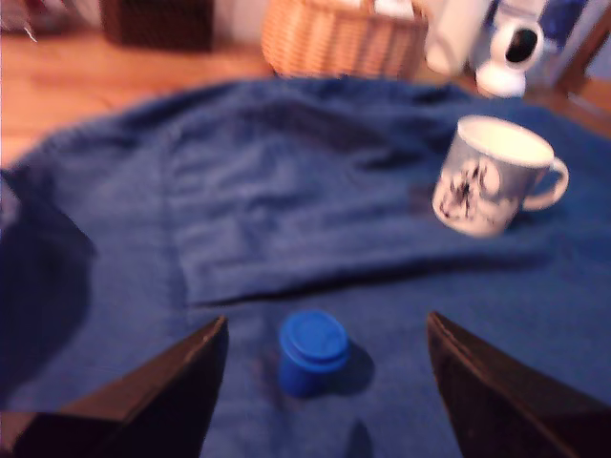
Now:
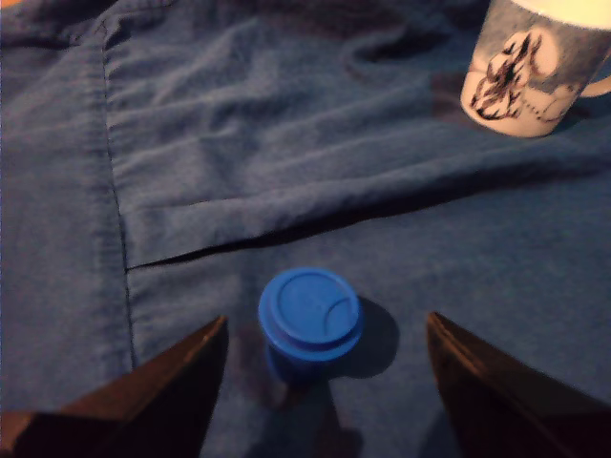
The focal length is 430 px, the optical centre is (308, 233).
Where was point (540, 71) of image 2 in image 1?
[488, 189]
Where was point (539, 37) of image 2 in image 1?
[485, 166]
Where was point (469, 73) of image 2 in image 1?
[437, 185]
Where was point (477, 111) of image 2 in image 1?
[444, 212]
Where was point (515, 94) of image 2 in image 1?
[470, 204]
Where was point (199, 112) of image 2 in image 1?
[236, 201]
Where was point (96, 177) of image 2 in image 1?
[165, 242]
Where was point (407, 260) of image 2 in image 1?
[384, 317]
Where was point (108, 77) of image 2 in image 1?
[172, 172]
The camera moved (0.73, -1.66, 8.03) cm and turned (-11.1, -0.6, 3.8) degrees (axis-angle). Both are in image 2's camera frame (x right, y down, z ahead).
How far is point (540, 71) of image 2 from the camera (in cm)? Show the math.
In image 1: (488, 189)
Lens distortion: small
Without the rotation = (488, 189) rotated by (11.1, 0.6, -3.8) degrees = (495, 89)
Parallax in x = 495 - 540 = -45 px
Pixels from centre = 495 - 308 = 187 px
Depth = (focal length * move right - pixels from centre * move ahead) / parallax = (430 * 0.73 - 187 * 8.03) / (-45) = (313.9 - 1501.61) / (-45) = -1187.71 / (-45) = 26.4 cm
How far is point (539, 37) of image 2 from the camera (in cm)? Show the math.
In image 1: (485, 166)
Lens distortion: small
Without the rotation = (485, 166) rotated by (11.1, 0.6, -3.8) degrees = (492, 64)
Parallax in x = 492 - 539 = -47 px
Pixels from centre = 492 - 308 = 184 px
Depth = (focal length * move right - pixels from centre * move ahead) / parallax = (430 * 0.73 - 184 * 8.03) / (-47) = (313.9 - 1477.52) / (-47) = -1163.62 / (-47) = 24.8 cm
